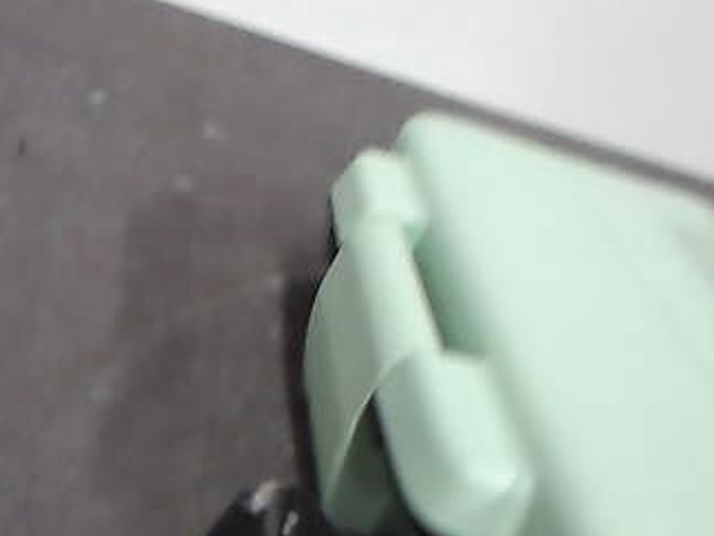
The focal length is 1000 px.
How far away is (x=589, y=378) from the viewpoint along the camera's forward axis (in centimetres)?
27.5

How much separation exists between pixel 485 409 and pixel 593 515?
0.133ft

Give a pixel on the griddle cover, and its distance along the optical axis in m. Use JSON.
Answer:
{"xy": [653, 435], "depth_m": 0.262}

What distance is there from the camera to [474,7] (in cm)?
73.8

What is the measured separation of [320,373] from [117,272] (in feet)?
0.34

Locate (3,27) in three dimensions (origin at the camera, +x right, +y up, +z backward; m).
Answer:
(-0.197, 0.134, -0.547)

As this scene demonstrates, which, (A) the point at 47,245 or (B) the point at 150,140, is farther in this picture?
(B) the point at 150,140

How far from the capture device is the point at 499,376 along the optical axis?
0.884ft

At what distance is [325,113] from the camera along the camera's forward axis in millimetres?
628

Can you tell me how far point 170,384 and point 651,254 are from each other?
179 millimetres

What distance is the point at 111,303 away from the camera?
14.63 inches

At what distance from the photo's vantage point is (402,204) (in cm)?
35.0

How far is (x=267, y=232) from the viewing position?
46.7 centimetres

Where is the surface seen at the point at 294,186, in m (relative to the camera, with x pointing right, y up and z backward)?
(-0.033, 0.043, -0.520)

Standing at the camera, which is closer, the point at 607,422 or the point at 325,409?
the point at 607,422

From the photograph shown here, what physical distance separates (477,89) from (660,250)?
0.41 meters

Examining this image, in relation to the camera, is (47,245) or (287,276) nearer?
(47,245)

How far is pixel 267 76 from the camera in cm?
64.4
